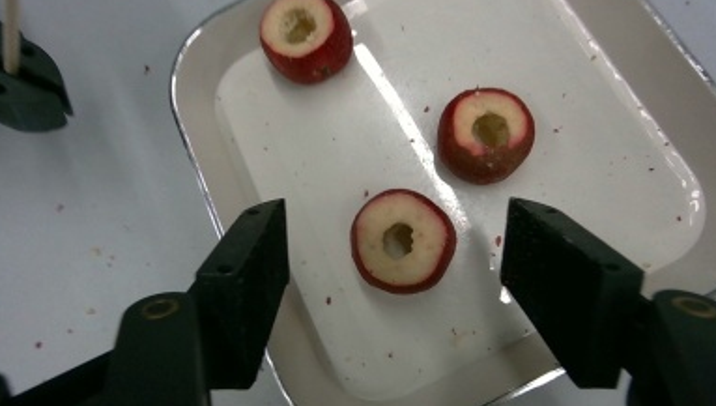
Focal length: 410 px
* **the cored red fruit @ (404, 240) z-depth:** 11.7 centimeters
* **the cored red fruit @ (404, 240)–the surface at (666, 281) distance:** 7.7 centimeters
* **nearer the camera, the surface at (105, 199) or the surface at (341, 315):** The surface at (341, 315)
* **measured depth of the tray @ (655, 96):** 12.9 centimeters
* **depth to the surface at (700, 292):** 10.7 centimeters
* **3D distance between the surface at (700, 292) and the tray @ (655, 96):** 6.2 centimeters
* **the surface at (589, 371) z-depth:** 6.7 centimeters
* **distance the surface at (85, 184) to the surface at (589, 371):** 17.2 centimeters
